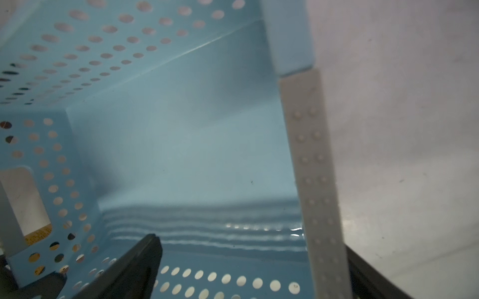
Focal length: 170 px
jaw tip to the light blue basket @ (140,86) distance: 6 in.
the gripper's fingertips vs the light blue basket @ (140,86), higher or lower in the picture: Lower.
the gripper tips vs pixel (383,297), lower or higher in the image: Higher.
